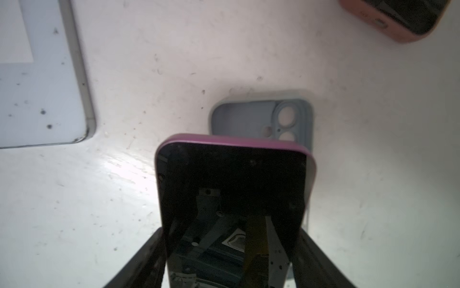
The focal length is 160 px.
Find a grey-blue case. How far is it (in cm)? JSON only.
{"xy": [248, 117], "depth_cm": 12.1}
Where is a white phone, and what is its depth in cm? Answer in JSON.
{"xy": [37, 99], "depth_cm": 9.8}
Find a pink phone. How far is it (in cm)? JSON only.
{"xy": [398, 20], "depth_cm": 10.9}
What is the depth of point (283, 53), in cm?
11.4
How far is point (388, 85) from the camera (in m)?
0.127
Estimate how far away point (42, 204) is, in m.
0.116
